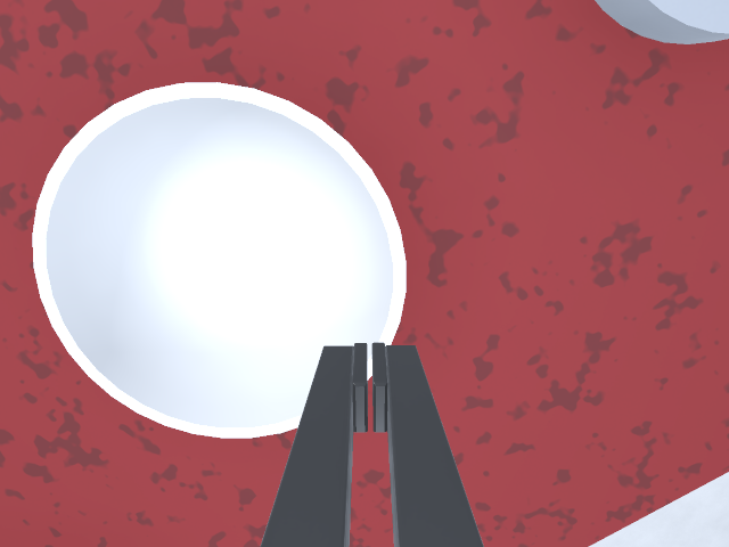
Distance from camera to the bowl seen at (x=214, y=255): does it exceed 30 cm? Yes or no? no
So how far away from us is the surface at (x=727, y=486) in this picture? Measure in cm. about 108.7 cm
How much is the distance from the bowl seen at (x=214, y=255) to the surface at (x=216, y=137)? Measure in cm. about 3.3 cm
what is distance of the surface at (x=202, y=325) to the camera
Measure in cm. about 14.6 cm
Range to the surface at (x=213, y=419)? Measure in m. about 0.133 m
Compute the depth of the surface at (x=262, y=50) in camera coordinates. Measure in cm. about 12.9 cm
